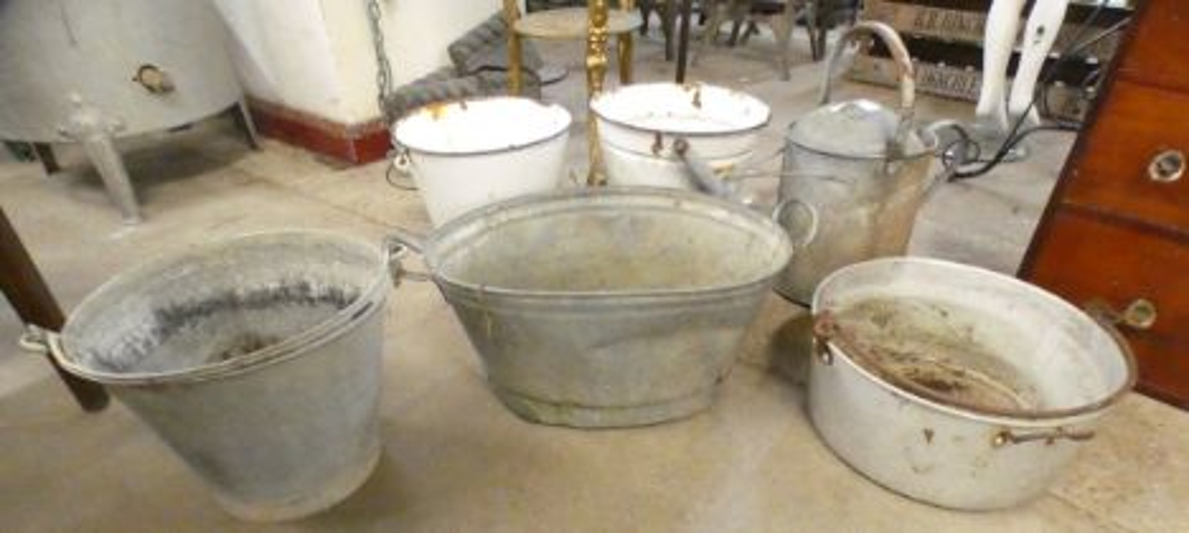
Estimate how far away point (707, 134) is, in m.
1.347
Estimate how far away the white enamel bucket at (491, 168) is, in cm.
140.1
